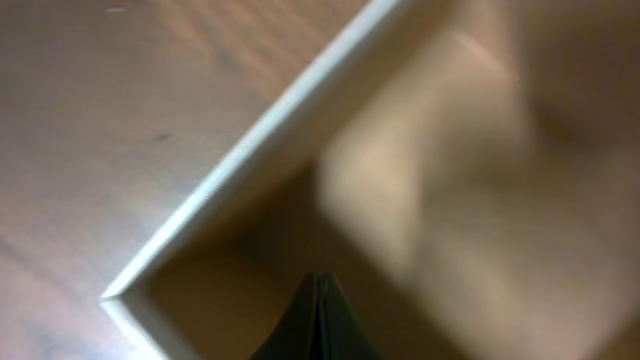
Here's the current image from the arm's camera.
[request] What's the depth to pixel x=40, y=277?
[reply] ~21.9cm.
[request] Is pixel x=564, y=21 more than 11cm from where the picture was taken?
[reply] Yes.
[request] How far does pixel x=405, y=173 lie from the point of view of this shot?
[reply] ~18.8cm.
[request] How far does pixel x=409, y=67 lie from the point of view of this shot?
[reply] ~18.9cm.
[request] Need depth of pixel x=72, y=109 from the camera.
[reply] ~21.8cm.
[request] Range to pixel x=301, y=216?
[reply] ~19.6cm.
